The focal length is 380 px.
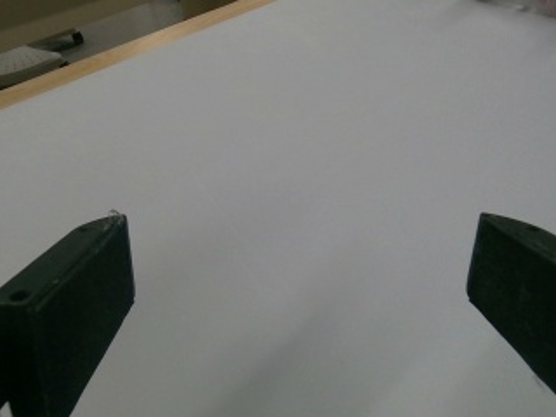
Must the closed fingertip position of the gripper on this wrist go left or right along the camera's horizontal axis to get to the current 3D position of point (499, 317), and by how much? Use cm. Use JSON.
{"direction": "right", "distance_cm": 4.6}

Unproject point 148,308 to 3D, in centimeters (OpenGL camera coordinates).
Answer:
(-6.2, -4.8, -17.7)

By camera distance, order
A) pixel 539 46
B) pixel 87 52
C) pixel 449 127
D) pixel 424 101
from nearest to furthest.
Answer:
pixel 449 127, pixel 424 101, pixel 539 46, pixel 87 52

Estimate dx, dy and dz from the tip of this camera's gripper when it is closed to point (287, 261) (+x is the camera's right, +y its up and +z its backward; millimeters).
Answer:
(1, -19, -78)

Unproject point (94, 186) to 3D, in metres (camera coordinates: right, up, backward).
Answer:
(-0.118, 0.014, -0.237)

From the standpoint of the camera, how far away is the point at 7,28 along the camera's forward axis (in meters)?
1.089

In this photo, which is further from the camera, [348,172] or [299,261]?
[348,172]

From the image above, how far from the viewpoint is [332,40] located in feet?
1.174

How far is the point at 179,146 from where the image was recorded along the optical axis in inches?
10.25

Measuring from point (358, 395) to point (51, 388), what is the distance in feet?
0.388

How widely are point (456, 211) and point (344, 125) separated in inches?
3.79

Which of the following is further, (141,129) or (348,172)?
(141,129)

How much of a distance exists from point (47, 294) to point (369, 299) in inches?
5.59

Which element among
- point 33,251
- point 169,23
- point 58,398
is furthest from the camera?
point 169,23

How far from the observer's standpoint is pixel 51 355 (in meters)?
0.061

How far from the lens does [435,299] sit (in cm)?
17.3

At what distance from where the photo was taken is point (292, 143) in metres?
0.256

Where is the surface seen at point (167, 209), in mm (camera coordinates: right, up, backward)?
(-66, 0, -220)

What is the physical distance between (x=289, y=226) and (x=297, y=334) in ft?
0.202

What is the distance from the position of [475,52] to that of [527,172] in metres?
0.151

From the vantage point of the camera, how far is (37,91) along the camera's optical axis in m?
0.366

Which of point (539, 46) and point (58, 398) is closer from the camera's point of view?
point (58, 398)

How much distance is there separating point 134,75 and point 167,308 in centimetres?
24.6

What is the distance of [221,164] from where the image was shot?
0.245m

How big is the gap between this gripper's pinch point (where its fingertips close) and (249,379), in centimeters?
7.5

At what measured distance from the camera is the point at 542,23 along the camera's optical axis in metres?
0.356

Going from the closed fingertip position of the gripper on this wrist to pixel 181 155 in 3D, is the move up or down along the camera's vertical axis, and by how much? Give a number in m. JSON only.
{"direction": "up", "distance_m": 0.044}
